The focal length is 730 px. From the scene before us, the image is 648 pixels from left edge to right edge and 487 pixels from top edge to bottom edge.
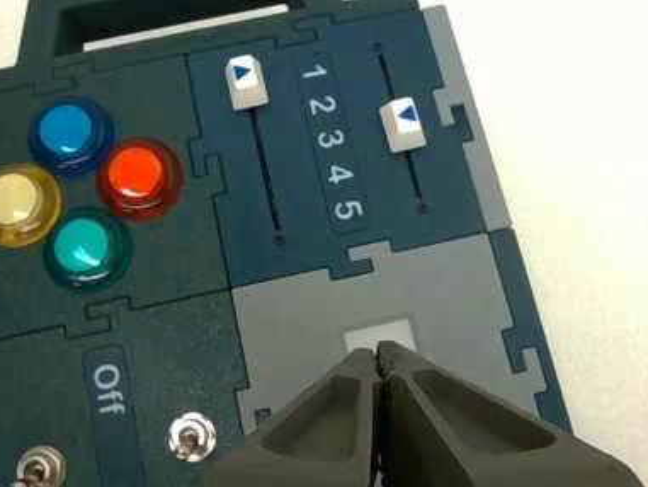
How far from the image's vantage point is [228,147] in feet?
0.937

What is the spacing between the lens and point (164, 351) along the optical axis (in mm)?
266

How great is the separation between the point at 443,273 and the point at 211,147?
102 millimetres

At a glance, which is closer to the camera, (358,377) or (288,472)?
(288,472)

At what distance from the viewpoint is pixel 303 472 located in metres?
0.082

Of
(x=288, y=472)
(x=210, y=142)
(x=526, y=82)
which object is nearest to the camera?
(x=288, y=472)

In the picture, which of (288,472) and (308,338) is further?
(308,338)

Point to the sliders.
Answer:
[245, 85]

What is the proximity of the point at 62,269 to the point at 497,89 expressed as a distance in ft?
0.790

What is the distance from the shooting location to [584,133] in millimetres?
378

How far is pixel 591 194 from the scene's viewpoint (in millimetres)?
370

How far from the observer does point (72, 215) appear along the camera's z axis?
0.906 feet

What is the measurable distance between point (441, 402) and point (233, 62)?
20.1cm

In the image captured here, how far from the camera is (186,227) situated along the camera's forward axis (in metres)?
0.278

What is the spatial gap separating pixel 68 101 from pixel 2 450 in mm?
133

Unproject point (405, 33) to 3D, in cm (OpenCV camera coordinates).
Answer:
(3.4, -8.7, 29.8)

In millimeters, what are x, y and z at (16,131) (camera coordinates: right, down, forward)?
(-122, -44, 288)

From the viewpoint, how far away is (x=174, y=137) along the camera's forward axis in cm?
28.7
